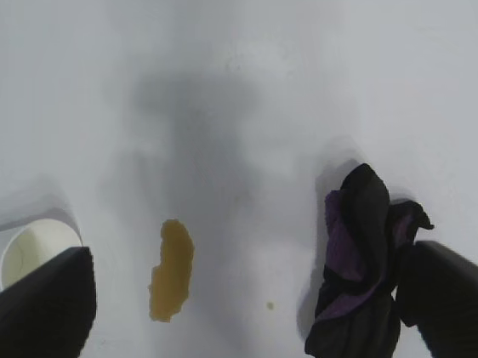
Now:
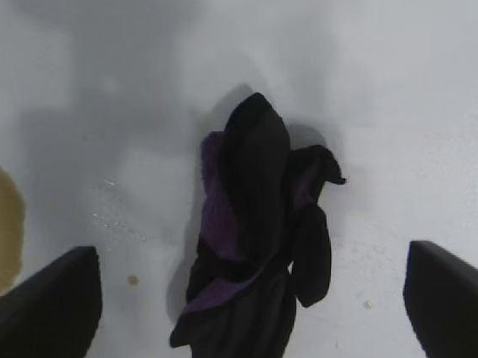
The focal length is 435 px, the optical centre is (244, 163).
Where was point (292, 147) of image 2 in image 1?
[391, 202]
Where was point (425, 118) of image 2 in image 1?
out of view
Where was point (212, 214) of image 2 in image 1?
[335, 248]
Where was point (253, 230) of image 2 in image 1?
[366, 257]
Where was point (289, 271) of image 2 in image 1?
[393, 297]
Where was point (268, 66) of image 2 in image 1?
[369, 147]
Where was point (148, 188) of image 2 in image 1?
[282, 235]
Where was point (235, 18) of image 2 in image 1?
[344, 115]
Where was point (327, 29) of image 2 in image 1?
[412, 120]
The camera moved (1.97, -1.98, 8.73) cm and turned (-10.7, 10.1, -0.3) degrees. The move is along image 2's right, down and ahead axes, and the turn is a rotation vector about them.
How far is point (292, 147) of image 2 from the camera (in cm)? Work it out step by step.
Match in image 1: (391, 202)
Lens distortion: small
Corrected for the turn = (391, 202) rotated by (10.7, -10.1, 0.3) degrees = (309, 121)
Disparity in y = 121 - 147 = -26 px
Pixels from centre = 121 - 163 = -42 px
Depth = (focal length * move down - pixels from centre * move ahead) / disparity = (435 * (-1.98) - (-42) * 8.73) / (-26) = (-861.3 - (-366.66)) / (-26) = -494.64 / (-26) = 19.0 cm
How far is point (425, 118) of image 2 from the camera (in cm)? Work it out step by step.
Match in image 1: out of view, so can't triangulate
Estimated depth: about 18.4 cm
